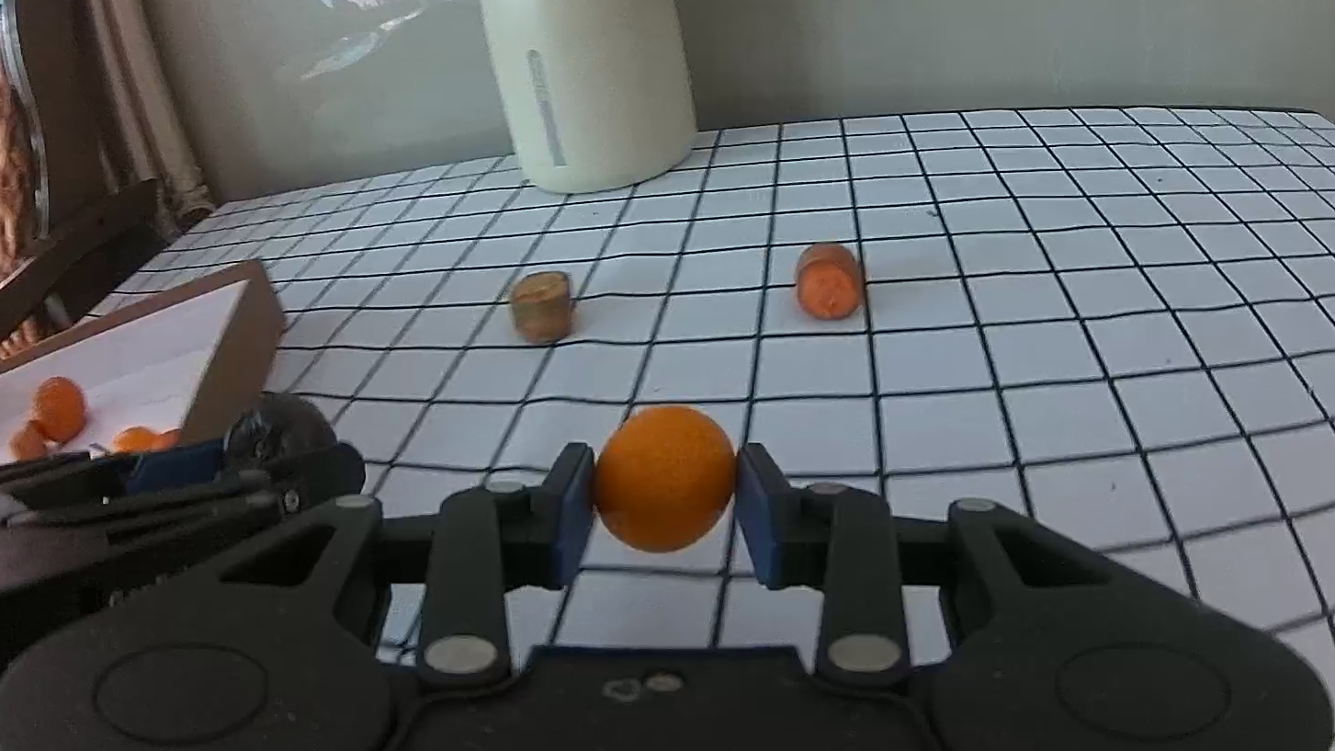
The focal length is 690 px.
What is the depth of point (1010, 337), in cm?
25.5
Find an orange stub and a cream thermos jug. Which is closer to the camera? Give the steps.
Orange stub: pixel (827, 276), depth ~ 27.7 cm
Cream thermos jug: pixel (582, 27), depth ~ 40.1 cm
Depths: 27.7 < 40.1
Closer: orange stub
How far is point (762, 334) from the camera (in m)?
0.290
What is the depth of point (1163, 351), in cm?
22.4
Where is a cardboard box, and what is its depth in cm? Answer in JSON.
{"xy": [184, 359], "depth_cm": 35.5}
